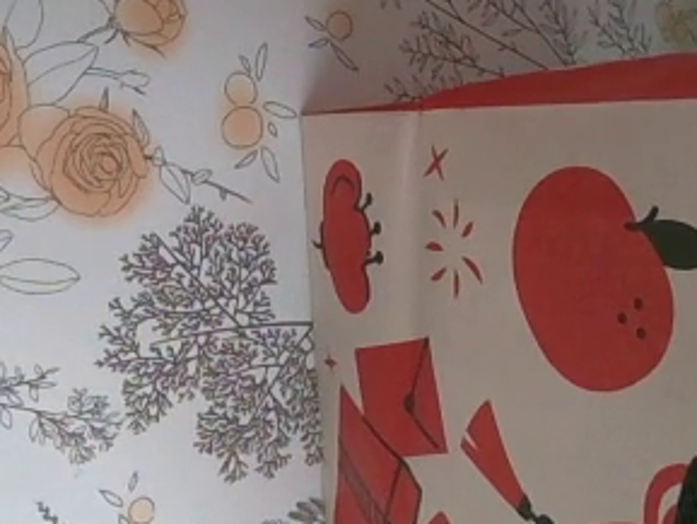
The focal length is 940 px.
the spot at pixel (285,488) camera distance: 10.6 in.
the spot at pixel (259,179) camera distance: 9.9 in.
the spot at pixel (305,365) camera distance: 10.6 in.
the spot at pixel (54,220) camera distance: 8.6 in.
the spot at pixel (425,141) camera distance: 8.5 in.
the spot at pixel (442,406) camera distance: 8.6 in.
